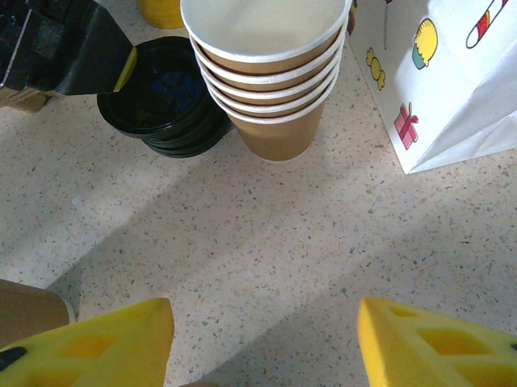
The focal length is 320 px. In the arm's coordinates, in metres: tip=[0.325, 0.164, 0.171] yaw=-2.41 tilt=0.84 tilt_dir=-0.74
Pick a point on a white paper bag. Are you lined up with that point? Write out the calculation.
White paper bag: pixel (437, 60)
Spot straight below the gripper: (286, 319)
Error right in the picture ≈ 0.100 m
Error up in the picture ≈ 0.144 m
Picture right, in the arm's axes = (cos(yaw), sin(yaw)) = (cos(-2.41), sin(-2.41)) = (-0.744, -0.668)
Picture up, in the arm's axes = (-sin(yaw), cos(yaw)) = (0.668, -0.744)
Move = error right * picture right + error up * picture up = 0.100 * (-0.744, -0.668) + 0.144 * (0.668, -0.744) = (0.022, -0.174) m
Target = tip + move = (0.325, 0.164) + (0.022, -0.174) = (0.347, -0.010) m
Length of the move = sqrt(0.022^2 + (-0.174)^2) = 0.175 m
Lined up (within 0.02 m)? 0.175 >= 0.02, so no
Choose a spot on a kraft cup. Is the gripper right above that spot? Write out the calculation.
Kraft cup: pixel (287, 80)
Spot straight below the gripper: (286, 319)
Error right in the picture ≈ 0.009 m
Error up in the picture ≈ 0.115 m
Picture right, in the arm's axes = (cos(yaw), sin(yaw)) = (cos(-2.41), sin(-2.41)) = (-0.744, -0.668)
Picture up, in the arm's axes = (-sin(yaw), cos(yaw)) = (0.668, -0.744)
Move = error right * picture right + error up * picture up = 0.009 * (-0.744, -0.668) + 0.115 * (0.668, -0.744) = (0.070, -0.092) m
Target = tip + move = (0.325, 0.164) + (0.070, -0.092) = (0.395, 0.072) m
Length of the move = sqrt(0.070^2 + (-0.092)^2) = 0.116 m
Lined up (within 0.02 m)? 0.116 >= 0.02, so no
